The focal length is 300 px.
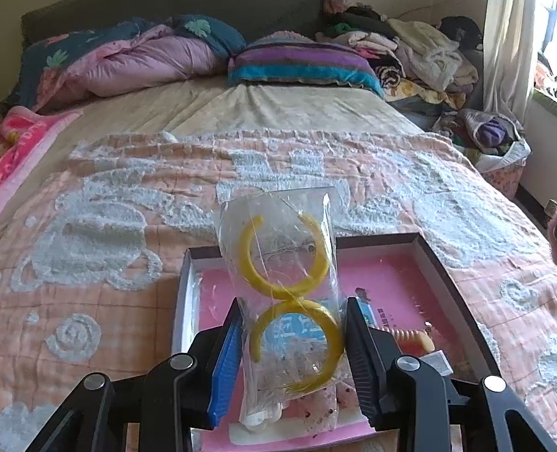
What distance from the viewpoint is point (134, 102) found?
92.6 centimetres

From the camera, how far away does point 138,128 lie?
2.365 feet

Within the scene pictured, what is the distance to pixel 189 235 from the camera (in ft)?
1.27

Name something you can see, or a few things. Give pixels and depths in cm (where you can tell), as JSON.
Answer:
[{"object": "orange quilt", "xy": [75, 266], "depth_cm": 34.2}, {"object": "pink-lined box", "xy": [395, 266], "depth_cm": 36.9}, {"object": "clear plastic bag", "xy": [279, 237]}]

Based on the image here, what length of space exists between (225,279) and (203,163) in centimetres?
28.0

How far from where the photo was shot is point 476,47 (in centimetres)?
136.6

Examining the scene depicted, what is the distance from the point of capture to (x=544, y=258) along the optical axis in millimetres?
381

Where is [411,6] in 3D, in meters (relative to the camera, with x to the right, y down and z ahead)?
(0.959, -1.659, 1.610)

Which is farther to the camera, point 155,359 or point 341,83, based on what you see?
point 341,83

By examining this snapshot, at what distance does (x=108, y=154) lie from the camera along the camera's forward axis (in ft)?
1.88

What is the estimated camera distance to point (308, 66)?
1.01 m

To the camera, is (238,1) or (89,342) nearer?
(89,342)

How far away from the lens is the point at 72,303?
296 millimetres

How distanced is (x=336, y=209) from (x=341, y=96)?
0.68 meters

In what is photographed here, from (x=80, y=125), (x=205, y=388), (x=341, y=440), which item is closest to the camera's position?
(x=205, y=388)

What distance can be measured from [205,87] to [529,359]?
1208 mm

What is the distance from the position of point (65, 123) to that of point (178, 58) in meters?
0.50

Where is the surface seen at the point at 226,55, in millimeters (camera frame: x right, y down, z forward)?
(-221, -704, 1076)
